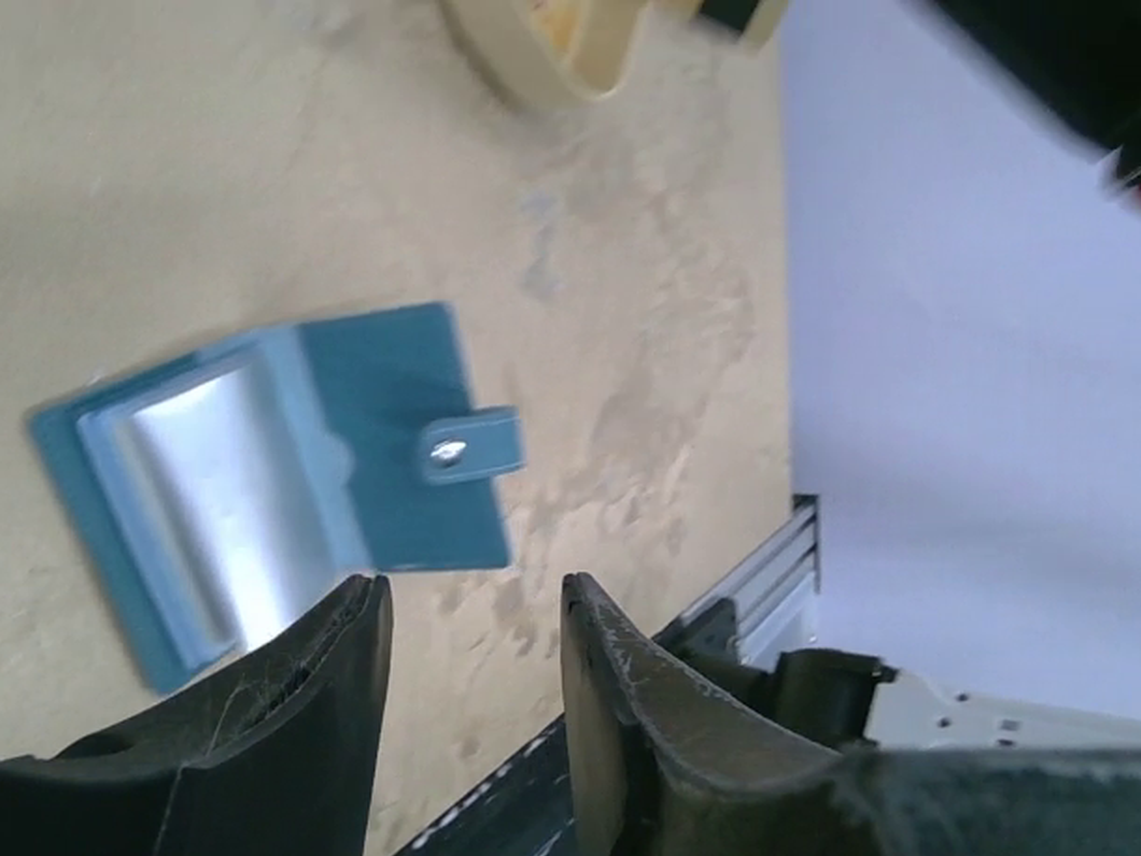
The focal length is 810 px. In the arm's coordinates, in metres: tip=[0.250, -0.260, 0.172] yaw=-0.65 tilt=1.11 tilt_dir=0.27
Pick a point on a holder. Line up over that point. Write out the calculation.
Holder: pixel (400, 496)
Going straight down, the gripper lands at: (90, 522)
Error right in the picture ≈ 0.094 m
Error up in the picture ≈ 0.005 m
Picture right, in the arm's axes = (cos(yaw), sin(yaw)) = (cos(-0.65), sin(-0.65)) = (0.796, -0.605)
Picture up, in the arm's axes = (-sin(yaw), cos(yaw)) = (0.605, 0.796)
Move = error right × picture right + error up × picture up = 0.094 × (0.796, -0.605) + 0.005 × (0.605, 0.796) = (0.078, -0.053) m
Goal = tip + move = (0.250, -0.260) + (0.078, -0.053) = (0.328, -0.313) m
Distance to move = √(0.078² + (-0.053)²) = 0.094 m
Lined up to begin with (within 0.02 m)? 0.094 ≥ 0.02, so no
